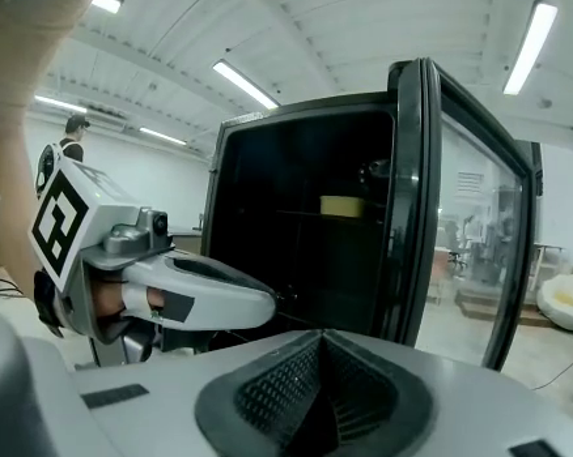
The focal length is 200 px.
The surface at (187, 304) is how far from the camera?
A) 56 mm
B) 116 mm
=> B
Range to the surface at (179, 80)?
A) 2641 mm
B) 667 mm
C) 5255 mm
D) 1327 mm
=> A
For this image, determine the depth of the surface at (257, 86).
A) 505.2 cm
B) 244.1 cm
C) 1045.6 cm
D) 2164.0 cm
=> B
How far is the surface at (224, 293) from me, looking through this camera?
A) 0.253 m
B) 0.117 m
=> B
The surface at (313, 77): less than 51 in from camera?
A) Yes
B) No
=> B
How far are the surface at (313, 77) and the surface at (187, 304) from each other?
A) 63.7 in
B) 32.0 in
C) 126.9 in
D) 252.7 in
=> C
